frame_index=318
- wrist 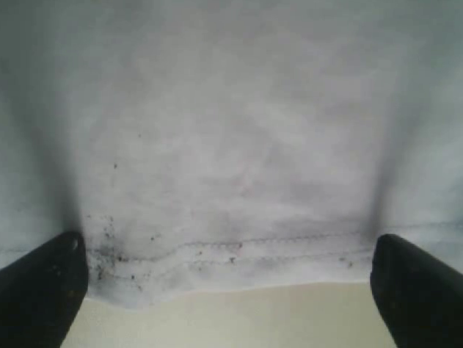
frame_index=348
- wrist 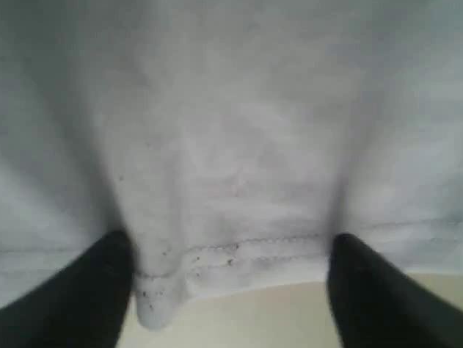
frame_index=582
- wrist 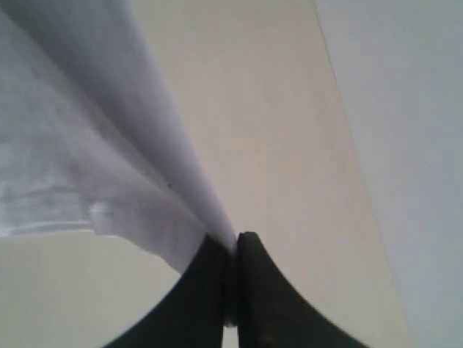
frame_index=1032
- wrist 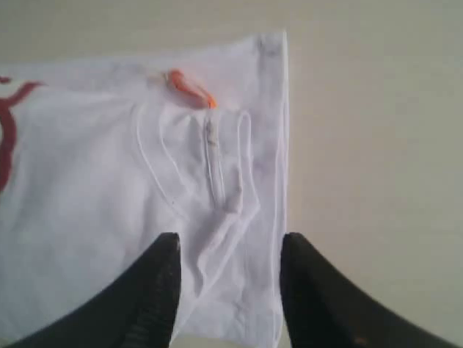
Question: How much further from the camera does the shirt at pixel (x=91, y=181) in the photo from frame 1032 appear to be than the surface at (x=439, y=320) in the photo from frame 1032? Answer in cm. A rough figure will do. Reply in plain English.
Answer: Depth difference is 7 centimeters.

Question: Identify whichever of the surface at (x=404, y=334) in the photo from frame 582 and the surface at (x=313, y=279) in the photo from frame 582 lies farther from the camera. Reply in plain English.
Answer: the surface at (x=404, y=334) in the photo from frame 582

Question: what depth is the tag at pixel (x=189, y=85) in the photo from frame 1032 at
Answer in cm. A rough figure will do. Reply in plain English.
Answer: I'd say 31 centimeters.

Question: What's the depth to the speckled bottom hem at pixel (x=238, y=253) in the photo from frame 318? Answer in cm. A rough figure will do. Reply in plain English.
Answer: Depth: 13 centimeters.

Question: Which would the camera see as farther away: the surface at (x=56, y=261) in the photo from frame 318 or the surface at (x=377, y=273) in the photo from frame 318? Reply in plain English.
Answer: The surface at (x=377, y=273) in the photo from frame 318 is more distant.

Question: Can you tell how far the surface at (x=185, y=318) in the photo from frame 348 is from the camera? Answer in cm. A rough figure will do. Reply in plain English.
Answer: Close to 14 centimeters.

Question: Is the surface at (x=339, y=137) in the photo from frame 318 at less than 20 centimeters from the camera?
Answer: Yes

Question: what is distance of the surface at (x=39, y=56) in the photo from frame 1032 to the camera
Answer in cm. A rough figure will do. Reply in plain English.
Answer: I'd estimate 34 centimeters.

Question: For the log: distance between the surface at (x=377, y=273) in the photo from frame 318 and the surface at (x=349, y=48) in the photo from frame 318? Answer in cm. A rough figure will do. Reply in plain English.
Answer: 7 centimeters or so.

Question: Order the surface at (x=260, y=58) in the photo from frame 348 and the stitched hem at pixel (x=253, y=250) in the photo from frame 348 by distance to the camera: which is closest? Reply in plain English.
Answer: The nearer one is the surface at (x=260, y=58) in the photo from frame 348.

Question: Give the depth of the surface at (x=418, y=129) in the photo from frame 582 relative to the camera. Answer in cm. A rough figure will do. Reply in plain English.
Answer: Maybe 35 centimeters.

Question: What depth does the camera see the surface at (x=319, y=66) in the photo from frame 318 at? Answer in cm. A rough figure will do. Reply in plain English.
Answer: The surface at (x=319, y=66) in the photo from frame 318 sits about 11 centimeters away.

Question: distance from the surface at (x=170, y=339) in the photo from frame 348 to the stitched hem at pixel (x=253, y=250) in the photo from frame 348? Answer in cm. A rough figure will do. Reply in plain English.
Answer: Best guess: 5 centimeters.

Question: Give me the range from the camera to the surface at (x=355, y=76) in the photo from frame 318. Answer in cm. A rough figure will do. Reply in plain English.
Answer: Roughly 11 centimeters from the viewpoint.

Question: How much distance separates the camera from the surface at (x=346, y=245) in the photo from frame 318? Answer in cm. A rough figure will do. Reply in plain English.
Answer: Around 13 centimeters.

